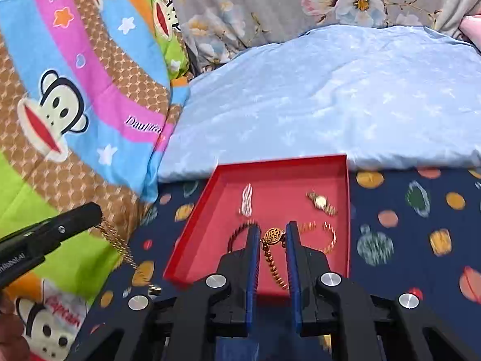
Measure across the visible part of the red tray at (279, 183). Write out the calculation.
Physical size ≈ 25.4 cm
Edge pixels: (185, 225), (349, 215)
Apparent size = sqrt((349 - 185)^2 + (225 - 215)^2) = 164 px
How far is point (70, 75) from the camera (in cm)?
45.8
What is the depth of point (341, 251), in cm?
32.4
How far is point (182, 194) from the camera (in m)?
0.523
